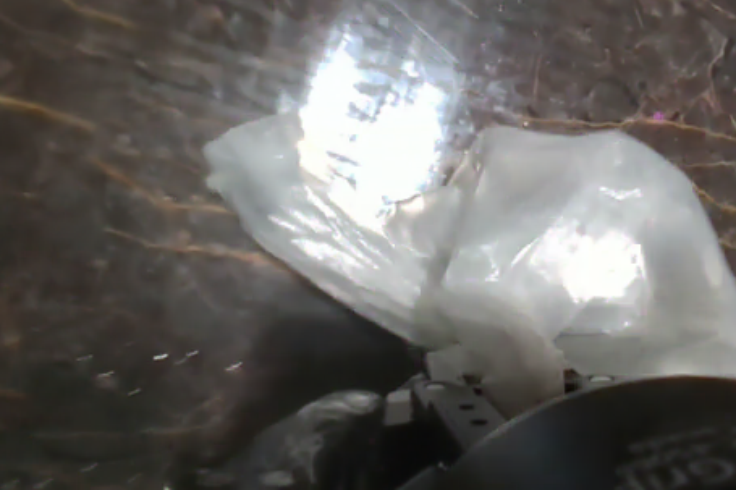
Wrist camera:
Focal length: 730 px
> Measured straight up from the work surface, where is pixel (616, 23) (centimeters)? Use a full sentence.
Relative to the work surface, the height of pixel (616, 23) is 0 cm.
